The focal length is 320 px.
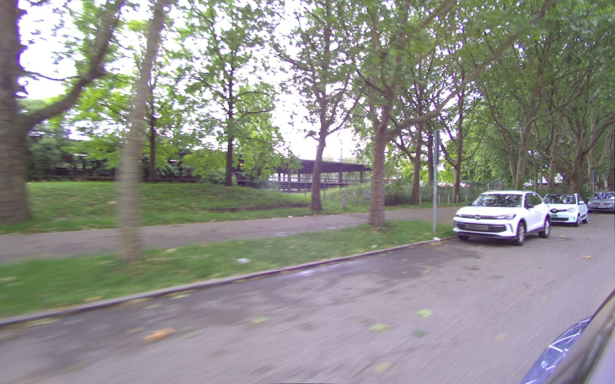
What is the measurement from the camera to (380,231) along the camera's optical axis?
10.7m

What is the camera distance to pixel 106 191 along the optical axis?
15513 millimetres

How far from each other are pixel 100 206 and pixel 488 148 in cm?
5228

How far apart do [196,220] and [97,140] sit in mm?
10351

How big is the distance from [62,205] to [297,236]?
9875 mm

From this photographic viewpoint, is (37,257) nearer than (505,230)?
Yes

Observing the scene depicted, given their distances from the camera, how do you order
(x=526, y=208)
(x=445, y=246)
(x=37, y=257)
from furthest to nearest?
(x=526, y=208)
(x=445, y=246)
(x=37, y=257)

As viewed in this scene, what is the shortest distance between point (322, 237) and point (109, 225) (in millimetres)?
7108

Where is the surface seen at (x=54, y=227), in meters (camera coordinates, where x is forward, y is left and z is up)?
(9.71, 7.59, -1.16)

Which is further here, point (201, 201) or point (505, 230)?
point (201, 201)

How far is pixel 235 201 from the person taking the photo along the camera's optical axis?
17.7 metres

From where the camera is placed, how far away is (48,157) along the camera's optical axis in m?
22.6

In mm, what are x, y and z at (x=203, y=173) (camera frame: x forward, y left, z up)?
(27234, 8523, 1252)

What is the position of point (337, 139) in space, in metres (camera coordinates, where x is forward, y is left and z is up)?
(27.97, -3.03, 4.18)

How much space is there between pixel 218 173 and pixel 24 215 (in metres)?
21.5

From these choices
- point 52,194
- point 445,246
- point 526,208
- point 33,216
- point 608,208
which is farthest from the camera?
point 608,208

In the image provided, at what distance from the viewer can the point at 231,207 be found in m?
16.6

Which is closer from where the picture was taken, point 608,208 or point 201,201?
point 201,201

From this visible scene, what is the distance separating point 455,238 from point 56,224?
12675 mm

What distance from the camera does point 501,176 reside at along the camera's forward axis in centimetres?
5294

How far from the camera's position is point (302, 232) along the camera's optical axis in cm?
1002

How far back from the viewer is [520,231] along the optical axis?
30.2 ft

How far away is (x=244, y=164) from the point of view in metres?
28.8
